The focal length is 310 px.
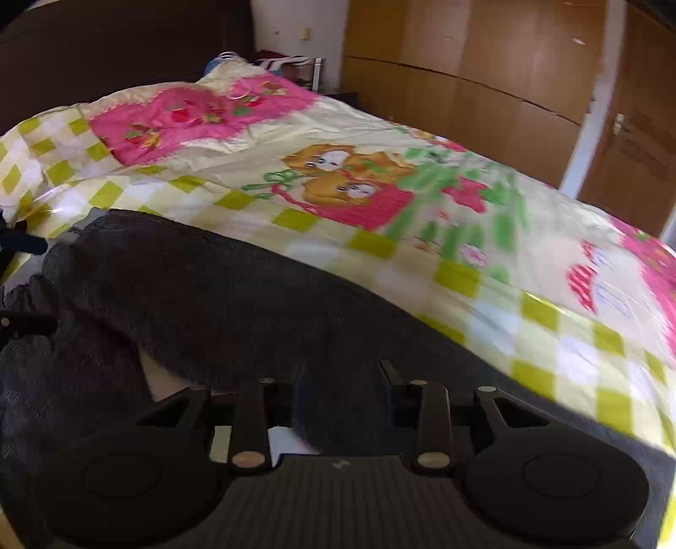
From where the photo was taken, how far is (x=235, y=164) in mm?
562

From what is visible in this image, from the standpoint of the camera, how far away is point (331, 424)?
200 mm

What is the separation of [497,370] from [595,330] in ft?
0.604

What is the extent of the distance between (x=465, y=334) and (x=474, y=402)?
0.228 metres

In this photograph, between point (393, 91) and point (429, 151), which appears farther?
point (393, 91)

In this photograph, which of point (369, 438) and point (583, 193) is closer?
point (369, 438)

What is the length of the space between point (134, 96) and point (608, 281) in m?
1.161

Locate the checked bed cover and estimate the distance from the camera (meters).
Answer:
[465,237], 0.427 meters

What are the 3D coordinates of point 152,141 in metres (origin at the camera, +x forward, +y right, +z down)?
(0.605, -0.455, -0.369)

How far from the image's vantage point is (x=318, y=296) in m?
0.299

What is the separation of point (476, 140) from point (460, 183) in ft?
4.938

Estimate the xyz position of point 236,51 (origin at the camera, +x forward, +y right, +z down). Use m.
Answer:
(1.015, -0.448, -1.048)

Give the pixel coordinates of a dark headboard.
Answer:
(106,42)

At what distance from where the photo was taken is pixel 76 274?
253 mm

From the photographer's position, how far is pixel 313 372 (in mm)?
230

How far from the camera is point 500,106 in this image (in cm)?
151.6

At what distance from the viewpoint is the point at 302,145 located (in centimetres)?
67.9

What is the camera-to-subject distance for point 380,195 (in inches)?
19.96
